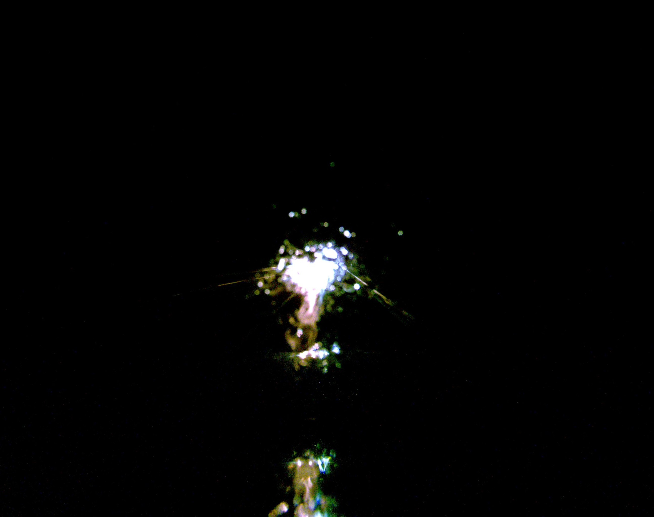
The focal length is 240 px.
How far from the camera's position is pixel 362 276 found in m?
19.1

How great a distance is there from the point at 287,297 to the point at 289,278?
25.8 metres

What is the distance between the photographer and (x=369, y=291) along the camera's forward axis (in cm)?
1161

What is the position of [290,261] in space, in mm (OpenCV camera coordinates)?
(-6875, 752, 41172)

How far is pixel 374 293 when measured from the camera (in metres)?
10.5

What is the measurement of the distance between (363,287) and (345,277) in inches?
1762

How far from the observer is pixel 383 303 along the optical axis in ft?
27.8

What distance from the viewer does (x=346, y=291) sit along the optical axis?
189 feet

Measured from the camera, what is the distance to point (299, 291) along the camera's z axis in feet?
40.3

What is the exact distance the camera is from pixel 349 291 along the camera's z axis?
57.6m

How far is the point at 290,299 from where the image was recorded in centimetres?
942

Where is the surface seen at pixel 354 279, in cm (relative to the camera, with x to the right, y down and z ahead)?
(174, 166, 1826)

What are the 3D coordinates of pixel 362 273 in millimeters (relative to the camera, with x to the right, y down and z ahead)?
(2868, 1424, 22303)

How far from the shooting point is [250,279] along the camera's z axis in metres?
20.8
